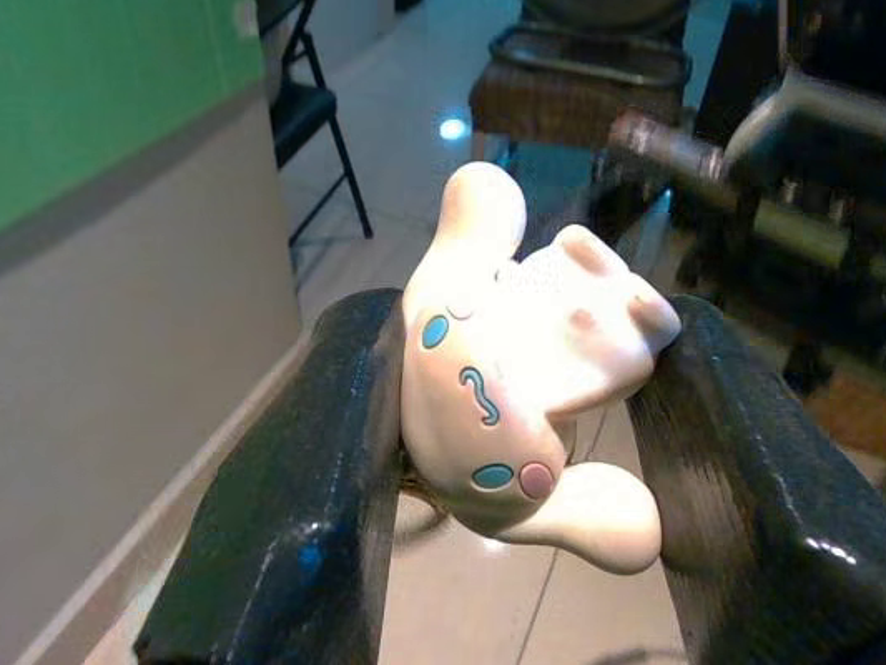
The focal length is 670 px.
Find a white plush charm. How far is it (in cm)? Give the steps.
Position in the image: (532, 341)
Edges: (405, 355), (648, 376)
Apparent size = √((648 − 405)² + (376 − 355)²) = 244 px
Real size ≈ 3.1 cm
Distance from the camera = focal length × real size ÷ apparent size = 670 × 3.1 ÷ 244 = 8.5 cm
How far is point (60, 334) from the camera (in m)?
0.688
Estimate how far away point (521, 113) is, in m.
1.191
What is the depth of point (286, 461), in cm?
6.1
